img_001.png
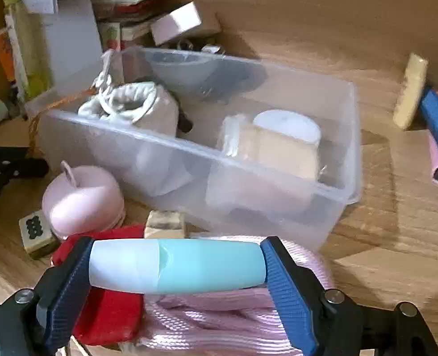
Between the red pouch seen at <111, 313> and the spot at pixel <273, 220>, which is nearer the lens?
Looks like the red pouch seen at <111, 313>.
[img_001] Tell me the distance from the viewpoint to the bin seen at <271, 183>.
Depth: 14.0 cm.
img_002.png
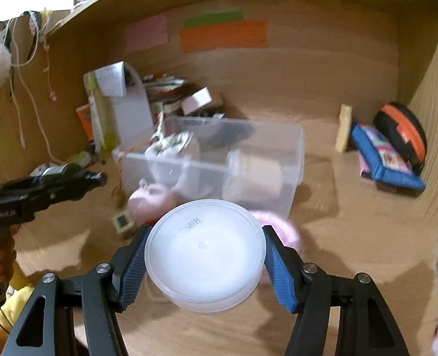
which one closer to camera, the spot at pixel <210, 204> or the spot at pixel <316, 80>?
The spot at pixel <210, 204> is closer to the camera.
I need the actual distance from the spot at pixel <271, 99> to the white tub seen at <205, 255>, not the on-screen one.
Best guess: 40.0 cm.
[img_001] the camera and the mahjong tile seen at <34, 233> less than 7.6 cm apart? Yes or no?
No
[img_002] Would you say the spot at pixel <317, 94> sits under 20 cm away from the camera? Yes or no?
No
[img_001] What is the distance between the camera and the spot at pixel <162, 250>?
Somewhere near 10.2 cm.
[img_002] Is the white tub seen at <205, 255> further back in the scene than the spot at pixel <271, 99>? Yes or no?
No
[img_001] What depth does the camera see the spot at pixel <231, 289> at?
Maybe 10.4 cm.
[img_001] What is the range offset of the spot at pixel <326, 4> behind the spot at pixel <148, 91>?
by 11.0 cm
